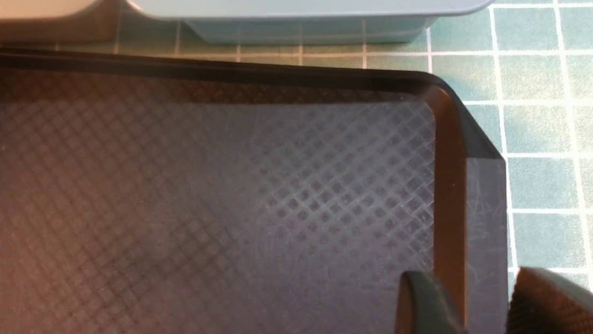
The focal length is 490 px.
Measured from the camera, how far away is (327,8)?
28.5 cm

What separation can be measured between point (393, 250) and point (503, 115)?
0.128 m

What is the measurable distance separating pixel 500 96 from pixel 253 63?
0.603ft

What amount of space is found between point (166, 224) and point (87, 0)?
0.151 m

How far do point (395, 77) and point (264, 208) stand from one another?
0.436 feet

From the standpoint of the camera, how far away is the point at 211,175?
0.350 metres

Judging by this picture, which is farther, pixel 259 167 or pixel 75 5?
pixel 259 167

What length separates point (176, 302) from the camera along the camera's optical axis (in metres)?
0.324

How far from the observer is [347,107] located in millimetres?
360

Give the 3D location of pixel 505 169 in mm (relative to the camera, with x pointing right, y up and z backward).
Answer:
(134, -2, -316)

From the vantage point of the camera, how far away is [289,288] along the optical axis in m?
0.324

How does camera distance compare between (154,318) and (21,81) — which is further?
(21,81)

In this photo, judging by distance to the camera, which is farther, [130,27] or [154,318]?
[130,27]

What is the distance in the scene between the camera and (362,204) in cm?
33.9

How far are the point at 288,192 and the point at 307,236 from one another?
34 mm

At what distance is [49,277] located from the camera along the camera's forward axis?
0.334 metres

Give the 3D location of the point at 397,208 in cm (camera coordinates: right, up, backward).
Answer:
(6.9, -2.8, -33.7)

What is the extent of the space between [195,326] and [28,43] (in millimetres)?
251

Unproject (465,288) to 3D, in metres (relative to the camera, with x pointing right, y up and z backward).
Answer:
(0.102, -0.073, -0.296)

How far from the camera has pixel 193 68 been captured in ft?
1.206

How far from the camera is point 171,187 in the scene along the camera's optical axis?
34.8 cm
